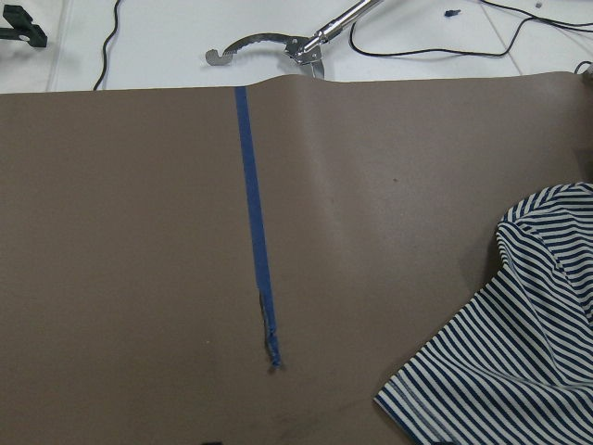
Input: How far into the scene is point (234, 95), counting from the camera? [mm]
Output: Approx. 394 mm.
Input: How far are point (234, 95) and point (14, 104) from each other? [mm]
Output: Approx. 186 mm.
Input: Depth check: is point (71, 126) in front of point (507, 306) from the camera's point of view?
Output: Nope.
